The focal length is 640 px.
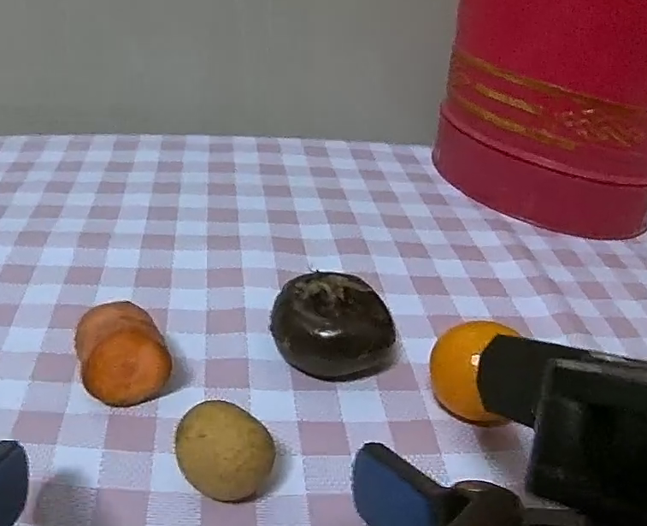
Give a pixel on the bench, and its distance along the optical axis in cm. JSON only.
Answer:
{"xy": [21, 239], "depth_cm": 27.2}

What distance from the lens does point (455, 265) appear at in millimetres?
296

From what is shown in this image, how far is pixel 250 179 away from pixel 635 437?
0.29 m

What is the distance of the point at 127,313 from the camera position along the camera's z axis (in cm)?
19.4

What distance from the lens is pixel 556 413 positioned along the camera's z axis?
86mm

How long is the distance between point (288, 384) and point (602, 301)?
0.17 meters

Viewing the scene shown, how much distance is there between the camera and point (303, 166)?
1.233 ft

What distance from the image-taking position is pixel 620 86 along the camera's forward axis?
1.005 ft

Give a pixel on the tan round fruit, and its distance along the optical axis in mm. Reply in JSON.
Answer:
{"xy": [224, 450], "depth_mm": 155}

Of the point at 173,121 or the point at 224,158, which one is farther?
the point at 173,121

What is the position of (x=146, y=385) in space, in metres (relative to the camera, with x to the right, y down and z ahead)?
(-0.054, 0.037, 0.188)

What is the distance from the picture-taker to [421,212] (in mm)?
342

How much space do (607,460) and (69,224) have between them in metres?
0.27

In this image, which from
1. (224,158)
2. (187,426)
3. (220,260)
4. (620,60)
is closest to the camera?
(187,426)

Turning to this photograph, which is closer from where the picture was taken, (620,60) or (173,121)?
(620,60)

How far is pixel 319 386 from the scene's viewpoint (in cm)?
21.3

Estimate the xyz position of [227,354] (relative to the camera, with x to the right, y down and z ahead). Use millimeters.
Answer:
(-33, 32, 221)

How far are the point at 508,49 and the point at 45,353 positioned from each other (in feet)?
0.90

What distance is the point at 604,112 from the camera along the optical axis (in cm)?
31.3
